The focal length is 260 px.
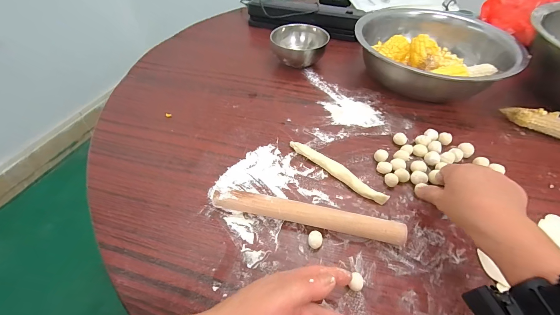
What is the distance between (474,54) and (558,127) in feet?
0.691

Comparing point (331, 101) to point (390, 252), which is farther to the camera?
point (331, 101)

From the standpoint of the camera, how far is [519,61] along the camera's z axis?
496 millimetres

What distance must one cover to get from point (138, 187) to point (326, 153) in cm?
30.7

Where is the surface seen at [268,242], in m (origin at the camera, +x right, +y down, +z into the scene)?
(-0.015, 0.112, 0.340)

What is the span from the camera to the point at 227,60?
0.683m

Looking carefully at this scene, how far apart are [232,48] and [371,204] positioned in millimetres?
576

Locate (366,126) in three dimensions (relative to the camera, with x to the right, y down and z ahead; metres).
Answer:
(0.163, -0.058, 0.494)

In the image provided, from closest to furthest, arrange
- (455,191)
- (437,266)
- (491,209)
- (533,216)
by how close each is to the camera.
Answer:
(491,209)
(455,191)
(437,266)
(533,216)

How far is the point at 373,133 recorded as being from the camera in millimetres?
483

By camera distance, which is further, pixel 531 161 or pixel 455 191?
pixel 531 161

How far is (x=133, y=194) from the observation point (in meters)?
0.397

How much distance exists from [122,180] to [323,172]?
0.317 m

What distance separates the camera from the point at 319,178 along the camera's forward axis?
0.412 meters

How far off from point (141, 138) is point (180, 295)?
291 mm

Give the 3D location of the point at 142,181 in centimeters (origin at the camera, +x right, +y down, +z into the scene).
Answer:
(-21.8, 3.7, 41.2)

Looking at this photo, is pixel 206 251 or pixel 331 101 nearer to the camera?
pixel 206 251

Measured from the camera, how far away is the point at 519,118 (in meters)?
0.496

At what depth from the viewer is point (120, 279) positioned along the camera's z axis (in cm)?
30.8

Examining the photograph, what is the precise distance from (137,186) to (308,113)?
1.077ft

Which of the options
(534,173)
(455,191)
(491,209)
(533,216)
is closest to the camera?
(491,209)

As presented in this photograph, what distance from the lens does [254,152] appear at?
44.6 centimetres

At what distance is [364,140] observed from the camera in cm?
47.1
